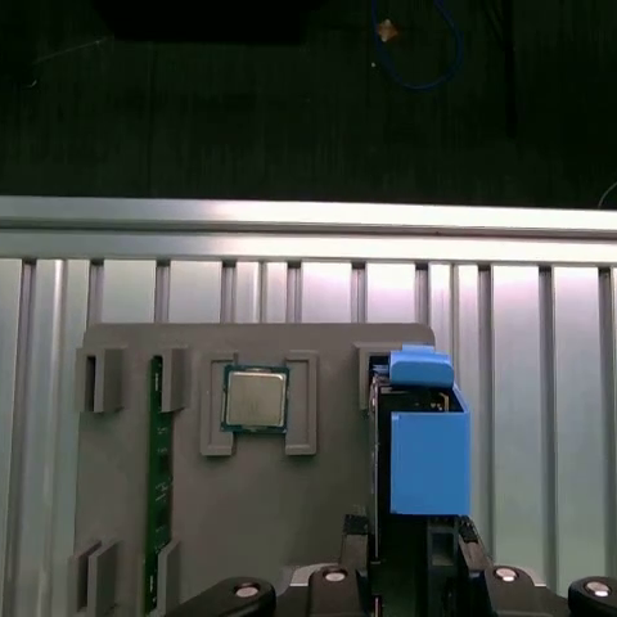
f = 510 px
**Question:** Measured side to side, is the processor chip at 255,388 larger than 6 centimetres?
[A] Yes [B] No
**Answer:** B

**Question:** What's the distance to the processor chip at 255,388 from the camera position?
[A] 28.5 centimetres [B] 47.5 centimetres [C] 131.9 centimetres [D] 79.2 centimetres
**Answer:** A

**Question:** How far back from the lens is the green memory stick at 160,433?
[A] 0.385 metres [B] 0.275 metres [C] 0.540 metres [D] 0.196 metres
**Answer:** B

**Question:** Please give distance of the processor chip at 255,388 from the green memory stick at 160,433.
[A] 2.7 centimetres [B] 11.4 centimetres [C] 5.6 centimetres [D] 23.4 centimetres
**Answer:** C

